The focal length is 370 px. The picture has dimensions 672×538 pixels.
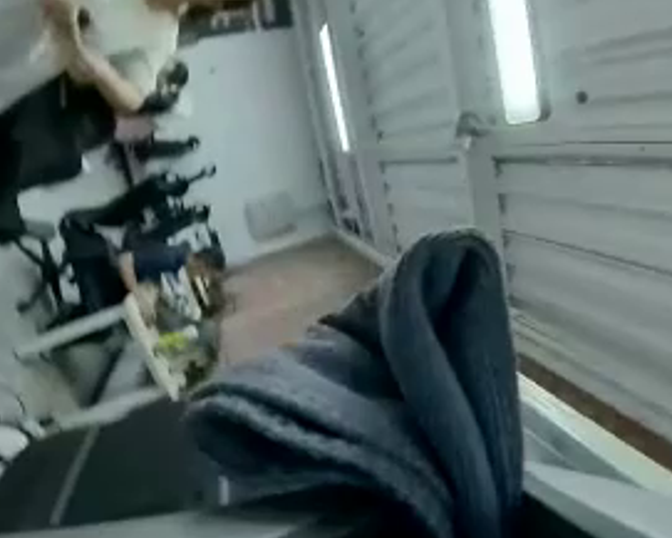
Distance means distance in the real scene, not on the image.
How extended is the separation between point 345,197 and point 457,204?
8.351ft

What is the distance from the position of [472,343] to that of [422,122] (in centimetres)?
302.3

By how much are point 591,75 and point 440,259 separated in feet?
5.649

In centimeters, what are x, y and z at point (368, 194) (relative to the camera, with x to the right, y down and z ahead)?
(33.1, -81.5, 411.5)

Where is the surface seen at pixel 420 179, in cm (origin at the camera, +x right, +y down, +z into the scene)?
(70.1, -78.3, 316.5)

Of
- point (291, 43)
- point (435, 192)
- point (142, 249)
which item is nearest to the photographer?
point (142, 249)

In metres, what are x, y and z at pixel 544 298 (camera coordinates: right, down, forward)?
(1.202, 0.174, 1.951)

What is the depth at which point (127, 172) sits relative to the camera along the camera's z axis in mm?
4940

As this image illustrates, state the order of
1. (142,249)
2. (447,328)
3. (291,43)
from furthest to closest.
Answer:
(291,43) → (142,249) → (447,328)

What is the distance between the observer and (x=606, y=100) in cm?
118.7

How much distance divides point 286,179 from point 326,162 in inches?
23.81

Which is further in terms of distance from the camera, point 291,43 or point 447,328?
point 291,43

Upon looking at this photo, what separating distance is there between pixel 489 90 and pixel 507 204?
68.5 centimetres

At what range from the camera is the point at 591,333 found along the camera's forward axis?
1614 mm

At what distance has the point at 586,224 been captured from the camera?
149.0cm

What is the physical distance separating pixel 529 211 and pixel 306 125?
13.132ft

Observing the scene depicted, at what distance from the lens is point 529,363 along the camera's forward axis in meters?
1.807

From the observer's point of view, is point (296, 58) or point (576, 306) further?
point (296, 58)

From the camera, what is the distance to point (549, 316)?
76.08 inches

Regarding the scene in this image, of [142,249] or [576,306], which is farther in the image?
[142,249]

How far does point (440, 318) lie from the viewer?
8.1 cm

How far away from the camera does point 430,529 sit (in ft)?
0.230

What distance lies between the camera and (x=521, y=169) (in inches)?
72.41
